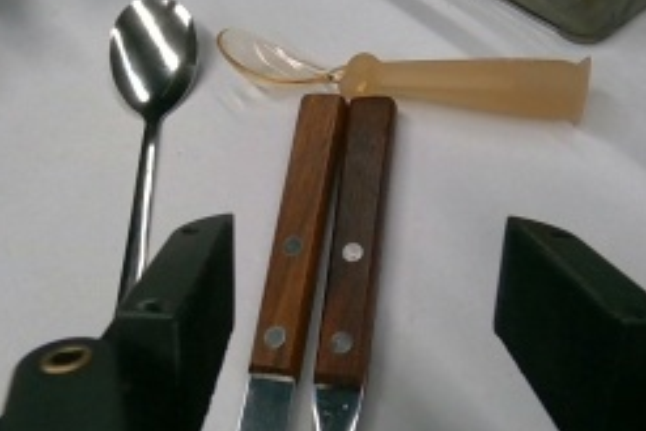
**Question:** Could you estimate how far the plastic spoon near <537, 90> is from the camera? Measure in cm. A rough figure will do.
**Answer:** Close to 18 cm.

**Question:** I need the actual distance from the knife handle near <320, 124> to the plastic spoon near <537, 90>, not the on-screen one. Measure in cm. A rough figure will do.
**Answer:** Roughly 7 cm in a straight line.

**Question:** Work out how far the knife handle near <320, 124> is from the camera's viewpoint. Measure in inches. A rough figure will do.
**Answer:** I'd say 7 in.

